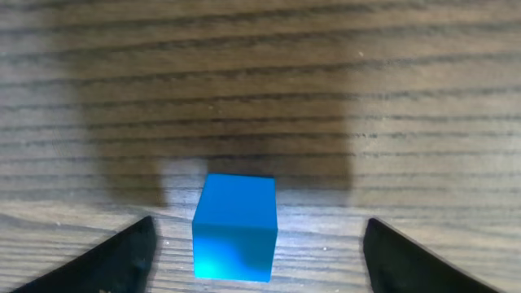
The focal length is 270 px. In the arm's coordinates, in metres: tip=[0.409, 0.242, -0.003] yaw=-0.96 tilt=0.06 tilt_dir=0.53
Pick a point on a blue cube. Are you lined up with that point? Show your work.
Blue cube: pixel (236, 226)
Going straight down, the gripper lands at: (260, 231)
Error right in the image ≈ -0.007 m
Error up in the image ≈ 0.015 m
Image right, in the arm's axes = (cos(yaw), sin(yaw)) = (cos(-0.96), sin(-0.96)) = (0.574, -0.819)
Image up, in the arm's axes = (-sin(yaw), cos(yaw)) = (0.819, 0.574)
Move = error right * image right + error up * image up = -0.007 * (0.574, -0.819) + 0.015 * (0.819, 0.574) = (0.008, 0.014) m
New position = tip + move = (0.409, 0.242) + (0.008, 0.014) = (0.417, 0.256) m
Distance to move = sqrt(0.008^2 + 0.014^2) = 0.016 m
Lined up (within 0.02 m)? 0.016 < 0.02, so yes
